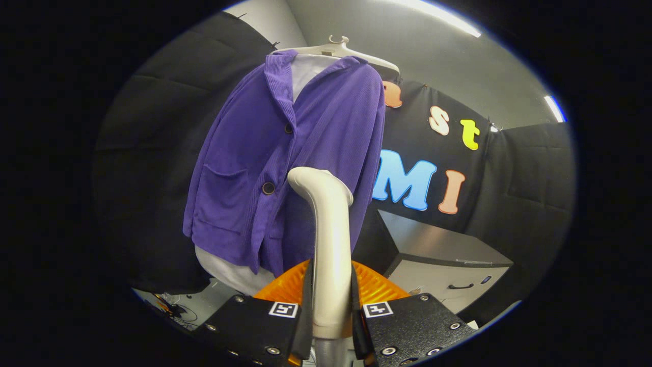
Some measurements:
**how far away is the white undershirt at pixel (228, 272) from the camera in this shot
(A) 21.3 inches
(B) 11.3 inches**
B

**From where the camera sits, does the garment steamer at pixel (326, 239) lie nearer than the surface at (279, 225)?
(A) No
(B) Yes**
B

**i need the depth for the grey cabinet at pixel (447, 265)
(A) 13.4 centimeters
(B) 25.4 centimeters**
B

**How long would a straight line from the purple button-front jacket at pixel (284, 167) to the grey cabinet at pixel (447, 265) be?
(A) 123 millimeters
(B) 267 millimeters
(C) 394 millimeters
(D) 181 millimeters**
C

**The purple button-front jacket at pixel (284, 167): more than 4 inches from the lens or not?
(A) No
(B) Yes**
B

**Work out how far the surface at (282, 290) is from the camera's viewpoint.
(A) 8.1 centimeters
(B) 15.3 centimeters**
A

